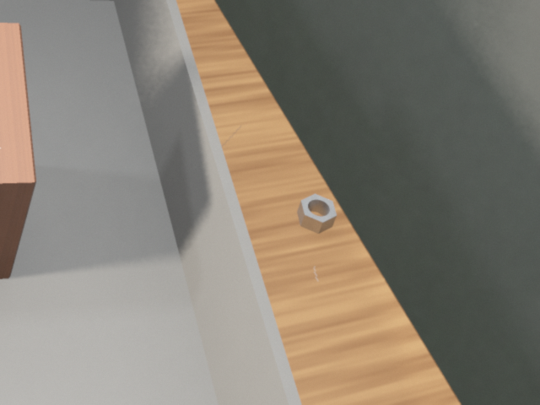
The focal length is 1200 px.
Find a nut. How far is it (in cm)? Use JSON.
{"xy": [317, 207], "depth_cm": 57.7}
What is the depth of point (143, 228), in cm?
54.4
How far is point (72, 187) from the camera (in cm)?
55.1
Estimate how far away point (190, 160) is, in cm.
51.5
